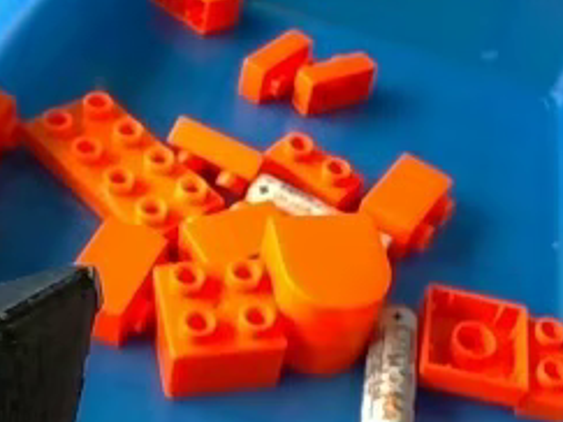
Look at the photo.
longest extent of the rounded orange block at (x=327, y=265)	4 centimetres
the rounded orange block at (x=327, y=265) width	3 centimetres
